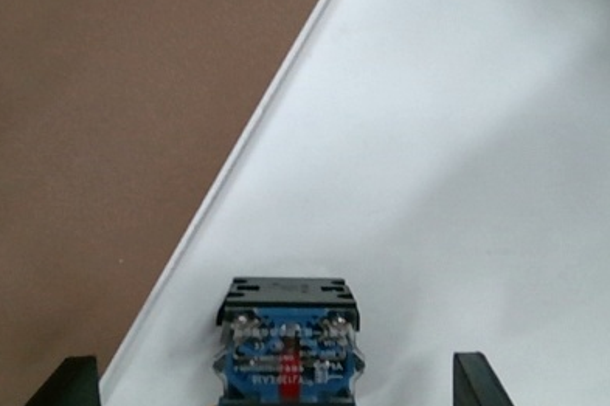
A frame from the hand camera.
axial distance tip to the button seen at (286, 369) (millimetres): 6
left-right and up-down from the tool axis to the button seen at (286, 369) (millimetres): right 3; down 4
